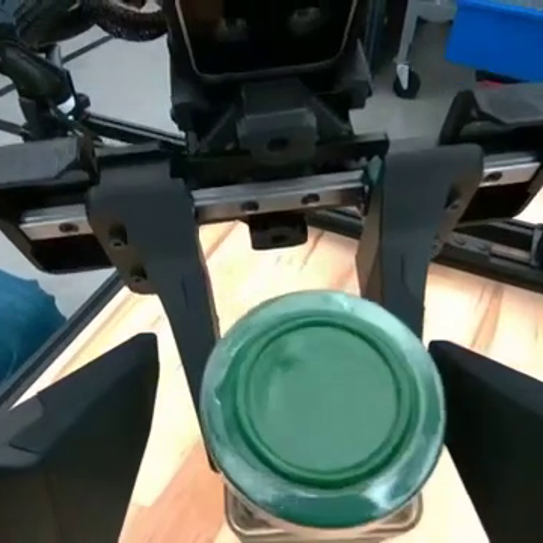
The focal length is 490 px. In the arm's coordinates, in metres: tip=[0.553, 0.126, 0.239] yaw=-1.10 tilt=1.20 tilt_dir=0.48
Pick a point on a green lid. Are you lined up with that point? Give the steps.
Green lid: pixel (323, 391)
Where the gripper would land, going straight down: (297, 358)
Offset right in the picture ≈ 0.003 m
Offset up in the picture ≈ -0.018 m
Picture right, in the arm's axes = (cos(yaw), sin(yaw)) = (cos(-1.10), sin(-1.10)) = (0.454, -0.891)
Picture up, in the arm's axes = (-sin(yaw), cos(yaw)) = (0.891, 0.454)
Move = offset right × picture right + offset up × picture up = 0.003 × (0.454, -0.891) + (-0.018) × (0.891, 0.454) = (-0.015, -0.011) m
Goal = tip + move = (0.553, 0.126) + (-0.015, -0.011) = (0.538, 0.115) m
Length of the move = √((-0.015)² + (-0.011)²) = 0.019 m
Lined up (within 0.02 m)? 0.019 < 0.02, so yes
